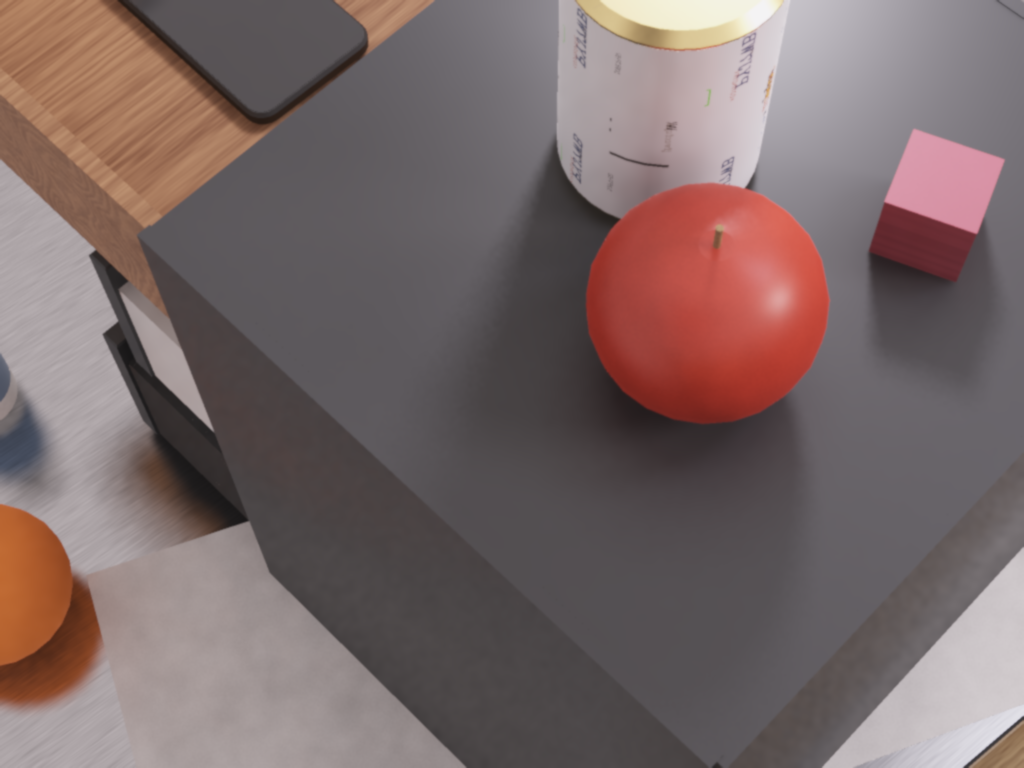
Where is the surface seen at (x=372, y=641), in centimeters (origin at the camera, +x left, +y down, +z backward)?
(6.7, 12.5, -83.7)

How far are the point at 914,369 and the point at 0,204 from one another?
640mm

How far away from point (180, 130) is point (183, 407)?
0.16m

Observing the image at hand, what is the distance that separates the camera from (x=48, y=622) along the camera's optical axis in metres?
0.88

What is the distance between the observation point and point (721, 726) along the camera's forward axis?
54.0 centimetres

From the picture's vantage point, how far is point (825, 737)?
0.76 m

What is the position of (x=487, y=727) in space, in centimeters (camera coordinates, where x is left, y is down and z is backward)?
(1.1, 15.2, -76.5)

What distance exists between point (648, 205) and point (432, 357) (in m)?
0.10

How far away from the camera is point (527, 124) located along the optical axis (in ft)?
2.11

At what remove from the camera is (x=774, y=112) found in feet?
2.12

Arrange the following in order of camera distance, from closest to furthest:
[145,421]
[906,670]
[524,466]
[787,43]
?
[524,466]
[787,43]
[906,670]
[145,421]

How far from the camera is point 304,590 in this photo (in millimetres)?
885

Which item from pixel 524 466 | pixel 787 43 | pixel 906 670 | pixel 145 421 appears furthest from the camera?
pixel 145 421

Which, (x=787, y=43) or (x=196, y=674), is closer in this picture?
(x=787, y=43)

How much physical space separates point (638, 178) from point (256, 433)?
0.21 meters

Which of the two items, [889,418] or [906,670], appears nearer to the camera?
[889,418]

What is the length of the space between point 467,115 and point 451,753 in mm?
377

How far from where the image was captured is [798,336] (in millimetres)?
540

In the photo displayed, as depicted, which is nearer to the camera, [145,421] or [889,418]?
[889,418]

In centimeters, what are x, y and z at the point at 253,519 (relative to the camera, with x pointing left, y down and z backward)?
(12.8, 6.7, -85.4)

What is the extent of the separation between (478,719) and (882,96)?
1.057ft

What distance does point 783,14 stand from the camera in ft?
1.79

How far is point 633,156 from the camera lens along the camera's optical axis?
58.3cm
